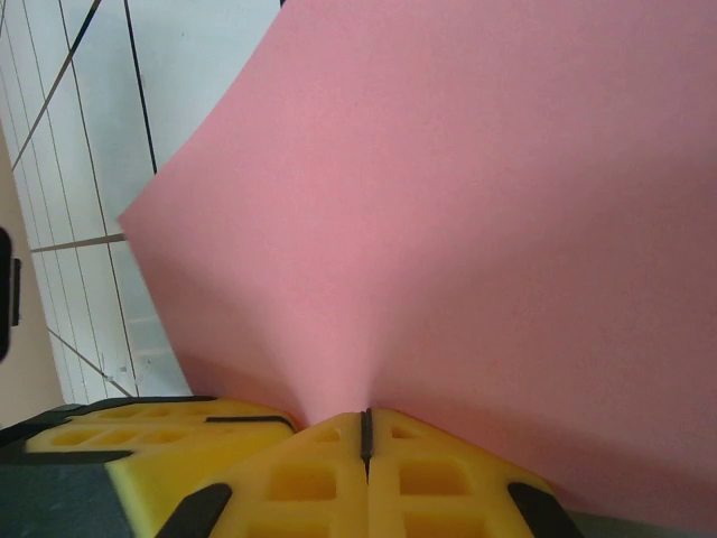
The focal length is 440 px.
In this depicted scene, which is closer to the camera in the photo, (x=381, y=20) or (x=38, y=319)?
(x=381, y=20)

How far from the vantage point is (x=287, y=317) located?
4.55 inches

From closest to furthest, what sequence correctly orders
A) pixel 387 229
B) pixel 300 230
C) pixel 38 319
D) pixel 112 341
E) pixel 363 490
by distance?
pixel 363 490, pixel 387 229, pixel 300 230, pixel 112 341, pixel 38 319

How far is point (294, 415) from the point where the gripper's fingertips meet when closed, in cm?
3.5

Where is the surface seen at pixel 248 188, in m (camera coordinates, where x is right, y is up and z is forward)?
(-0.030, 0.023, 0.121)

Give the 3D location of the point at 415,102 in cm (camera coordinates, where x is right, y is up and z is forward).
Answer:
(1.0, 2.9, 7.4)

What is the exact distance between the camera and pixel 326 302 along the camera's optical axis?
10.1 cm

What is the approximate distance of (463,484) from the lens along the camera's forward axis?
6.8cm

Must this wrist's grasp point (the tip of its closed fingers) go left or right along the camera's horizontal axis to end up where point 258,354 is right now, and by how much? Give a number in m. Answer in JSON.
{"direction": "left", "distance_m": 0.032}

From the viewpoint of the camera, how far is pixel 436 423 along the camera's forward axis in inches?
3.23

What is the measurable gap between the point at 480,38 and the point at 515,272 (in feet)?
0.112

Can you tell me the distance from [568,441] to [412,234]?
0.040 meters

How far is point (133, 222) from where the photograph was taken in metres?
0.206

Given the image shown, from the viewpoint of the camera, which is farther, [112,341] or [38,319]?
[38,319]

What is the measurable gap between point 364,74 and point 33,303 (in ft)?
2.127

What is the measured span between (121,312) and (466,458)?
243mm

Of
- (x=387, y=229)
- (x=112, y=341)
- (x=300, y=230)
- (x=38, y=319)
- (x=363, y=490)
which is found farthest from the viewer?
(x=38, y=319)

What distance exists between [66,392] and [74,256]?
0.303 meters

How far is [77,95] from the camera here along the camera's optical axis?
0.789ft

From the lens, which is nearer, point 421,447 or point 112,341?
point 421,447

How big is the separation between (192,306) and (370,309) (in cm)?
10.2

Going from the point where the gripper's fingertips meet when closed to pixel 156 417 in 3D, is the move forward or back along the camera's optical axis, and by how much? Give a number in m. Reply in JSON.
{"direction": "forward", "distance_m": 0.027}

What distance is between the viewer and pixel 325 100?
9.0cm

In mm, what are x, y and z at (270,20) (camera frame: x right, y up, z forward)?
(-20, 58, 100)

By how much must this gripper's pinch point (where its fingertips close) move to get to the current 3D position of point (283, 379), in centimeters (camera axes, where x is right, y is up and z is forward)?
(-2.3, 0.5, 2.9)

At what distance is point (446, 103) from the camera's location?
2.73 inches

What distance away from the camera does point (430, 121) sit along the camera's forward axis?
0.072 m
